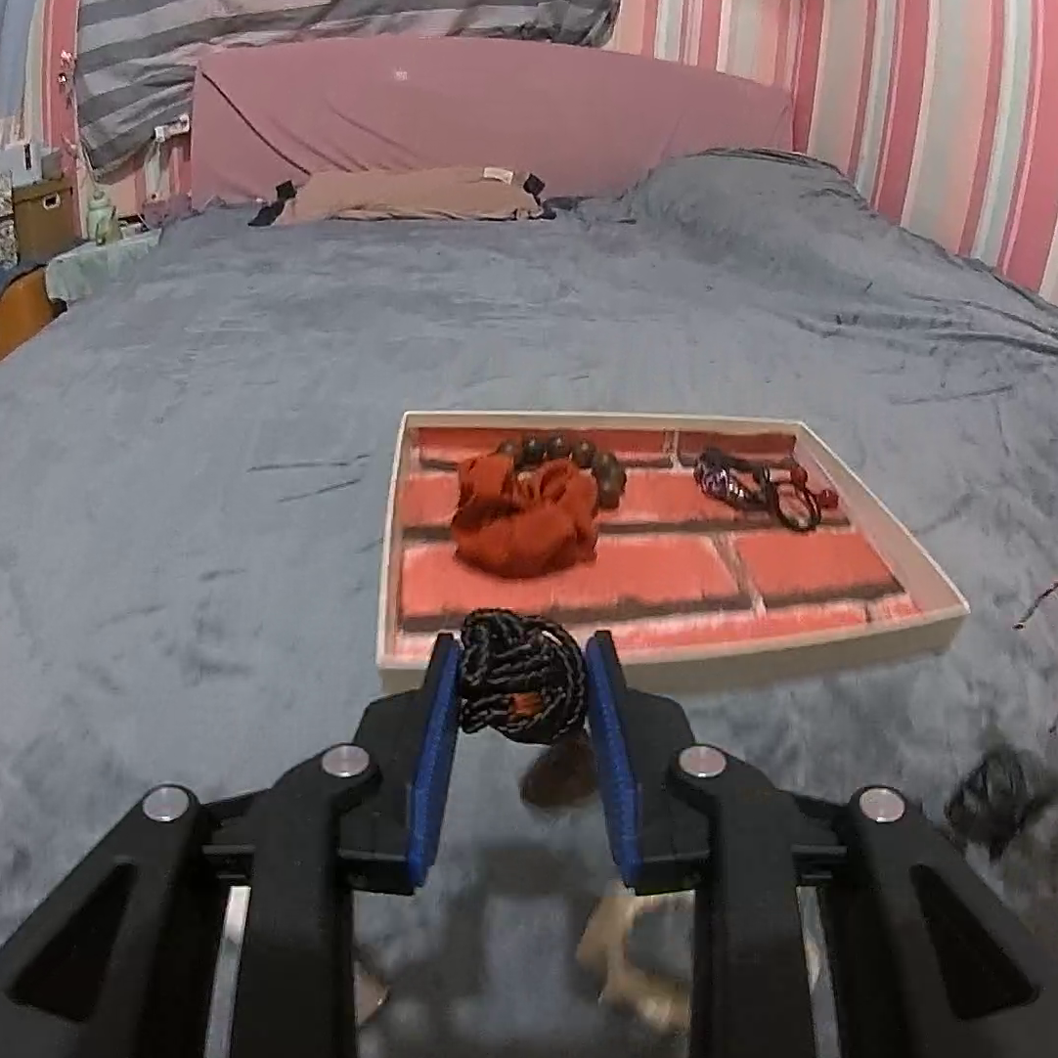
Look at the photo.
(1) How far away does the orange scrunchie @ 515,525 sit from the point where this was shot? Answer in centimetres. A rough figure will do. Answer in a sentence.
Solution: The distance from the camera to the orange scrunchie @ 515,525 is 34 centimetres.
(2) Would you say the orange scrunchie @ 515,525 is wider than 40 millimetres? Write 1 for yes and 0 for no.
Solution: 1
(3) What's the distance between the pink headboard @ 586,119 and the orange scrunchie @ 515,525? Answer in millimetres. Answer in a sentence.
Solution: The pink headboard @ 586,119 and the orange scrunchie @ 515,525 are 1749 millimetres apart.
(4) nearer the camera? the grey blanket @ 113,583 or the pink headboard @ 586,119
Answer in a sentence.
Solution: Of the grey blanket @ 113,583 and the pink headboard @ 586,119, the shallower in depth is the grey blanket.
